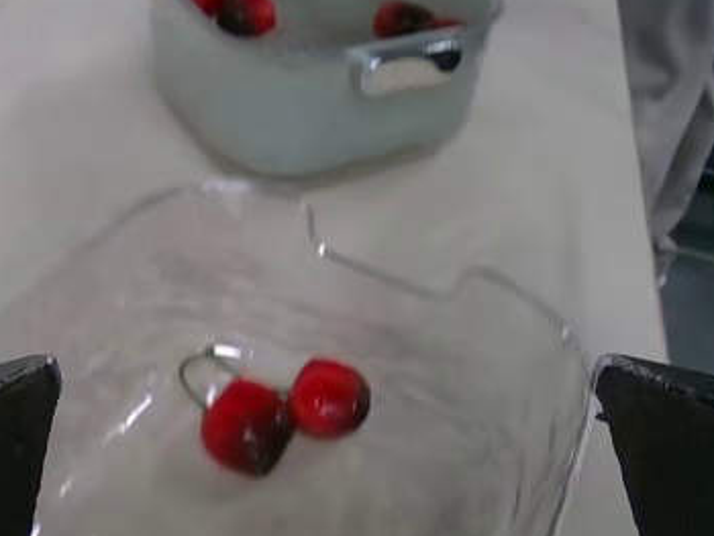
estimated depth of the spot at (251, 133): 367mm.
3D dist the spot at (351, 351) to the colander at (278, 115): 113mm.
the spot at (351, 351) z-depth: 321mm.
the spot at (710, 23) farther than the spot at (443, 176) by: 537mm.
the colander at (278, 115) depth (from camera): 359mm.
depth to the spot at (90, 62): 457mm.
